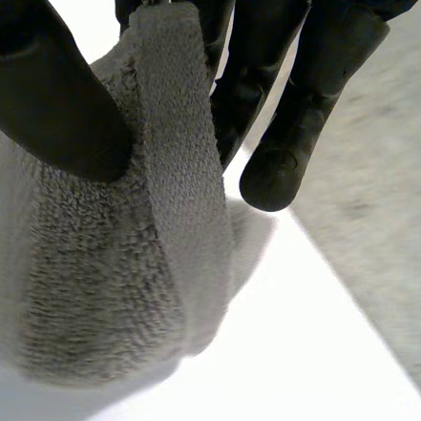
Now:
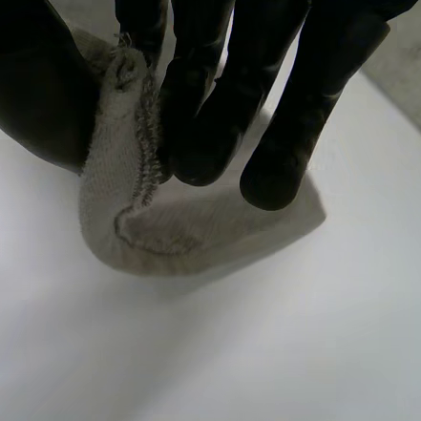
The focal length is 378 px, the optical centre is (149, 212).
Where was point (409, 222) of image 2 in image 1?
out of view
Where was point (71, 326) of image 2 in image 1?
out of view
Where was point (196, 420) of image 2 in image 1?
out of view
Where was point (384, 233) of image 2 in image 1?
out of view
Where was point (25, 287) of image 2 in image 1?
out of view
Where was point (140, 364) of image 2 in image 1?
out of view
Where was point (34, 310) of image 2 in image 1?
out of view
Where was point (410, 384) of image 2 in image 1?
out of view
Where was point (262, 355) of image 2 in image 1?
out of view
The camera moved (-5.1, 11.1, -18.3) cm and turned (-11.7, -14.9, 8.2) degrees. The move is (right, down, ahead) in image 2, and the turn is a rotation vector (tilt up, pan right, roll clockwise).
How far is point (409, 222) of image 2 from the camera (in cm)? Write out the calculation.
In image 1: out of view, so can't triangulate
Depth: about 44.2 cm
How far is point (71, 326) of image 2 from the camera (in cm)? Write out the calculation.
In image 1: out of view, so can't triangulate
Depth: about 26.8 cm
